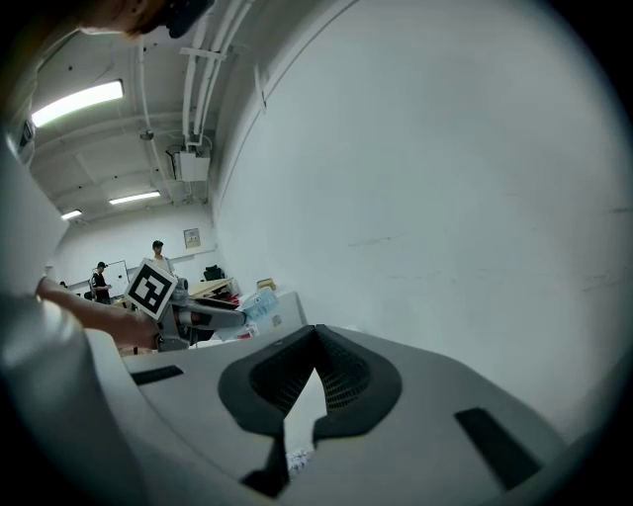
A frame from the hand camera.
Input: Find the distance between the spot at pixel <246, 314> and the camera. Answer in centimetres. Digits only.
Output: 23.5
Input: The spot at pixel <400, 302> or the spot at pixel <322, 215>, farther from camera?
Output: spot at pixel <322, 215>
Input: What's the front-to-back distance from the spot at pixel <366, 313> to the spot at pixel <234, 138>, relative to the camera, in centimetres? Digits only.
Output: 96.3
